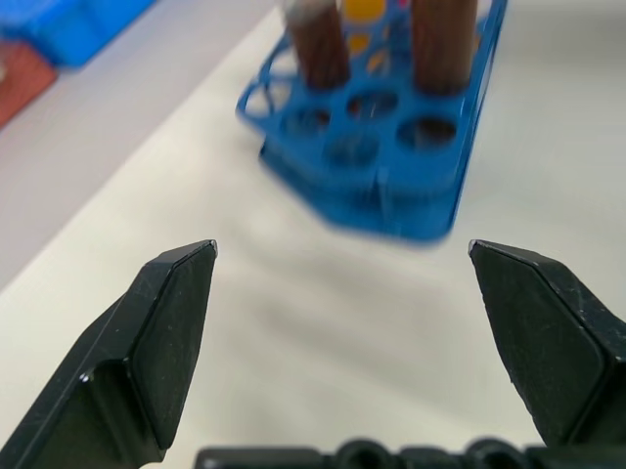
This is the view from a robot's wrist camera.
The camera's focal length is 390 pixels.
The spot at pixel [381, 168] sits 18.3 centimetres from the camera.
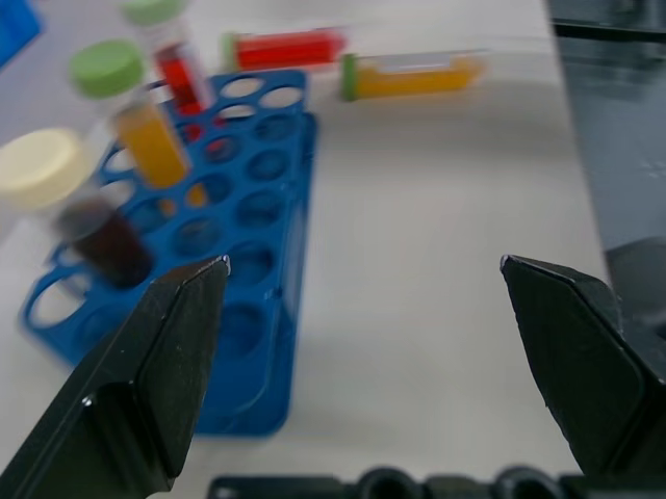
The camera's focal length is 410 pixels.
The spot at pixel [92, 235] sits 18.2 centimetres from the camera.
